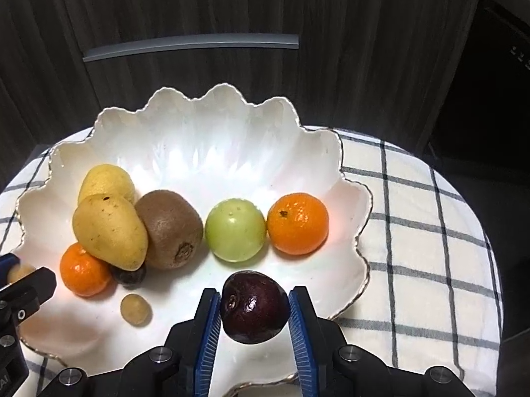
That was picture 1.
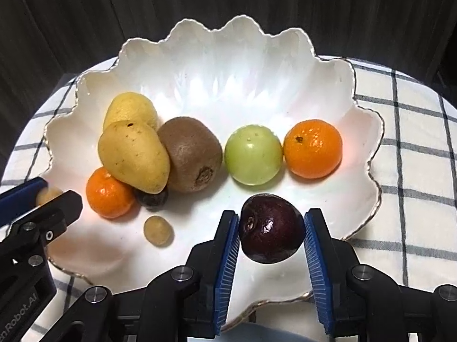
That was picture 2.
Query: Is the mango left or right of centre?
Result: left
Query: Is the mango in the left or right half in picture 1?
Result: left
